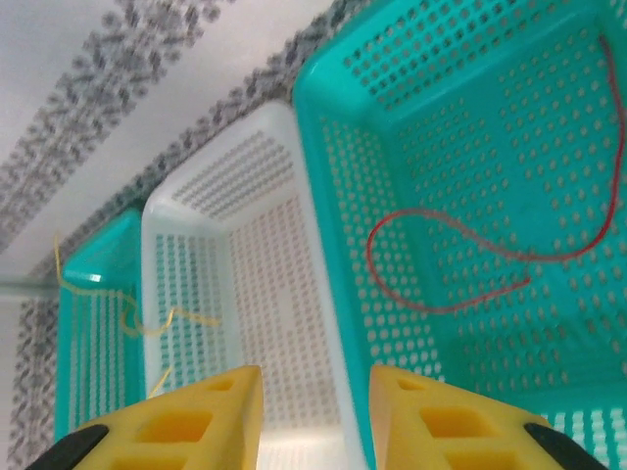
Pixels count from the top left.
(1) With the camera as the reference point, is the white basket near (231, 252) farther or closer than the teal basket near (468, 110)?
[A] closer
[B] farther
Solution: [B]
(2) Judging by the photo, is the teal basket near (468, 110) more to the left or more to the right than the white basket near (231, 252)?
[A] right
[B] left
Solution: [A]
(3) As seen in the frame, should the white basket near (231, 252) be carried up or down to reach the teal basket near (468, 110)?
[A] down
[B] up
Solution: [B]
